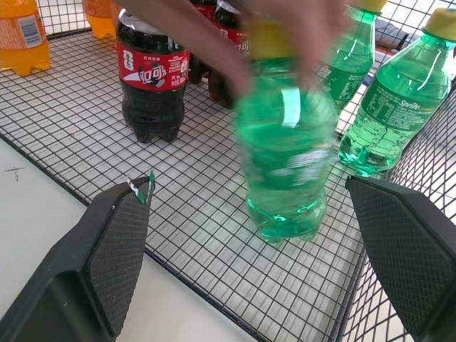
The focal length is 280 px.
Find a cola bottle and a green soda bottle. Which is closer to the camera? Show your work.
Cola bottle: pixel (152, 60), depth ≈ 22.6 cm
Green soda bottle: pixel (295, 157), depth ≈ 15.3 cm
Compare the depths: 15.3 < 22.6
Closer: green soda bottle
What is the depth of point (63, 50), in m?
0.399
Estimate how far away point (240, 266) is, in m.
0.214
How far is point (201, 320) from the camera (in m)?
0.182
